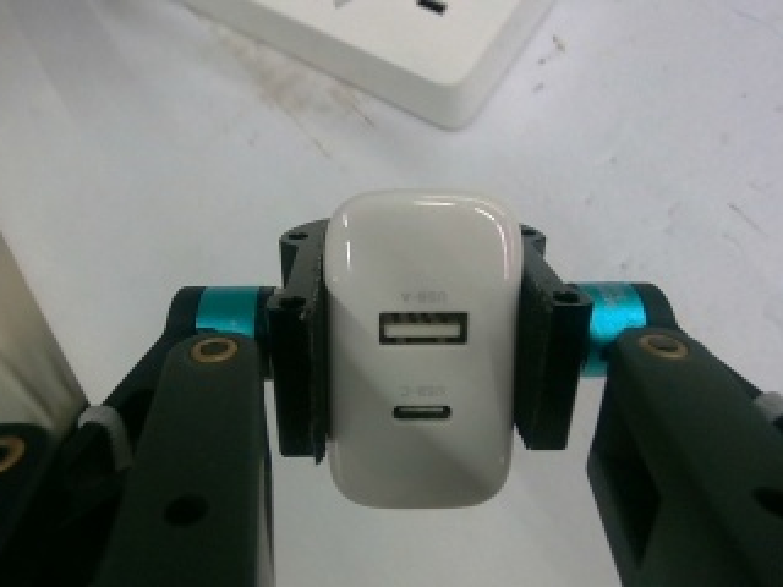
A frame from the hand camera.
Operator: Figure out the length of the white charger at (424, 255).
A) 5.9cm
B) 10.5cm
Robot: A) 5.9cm
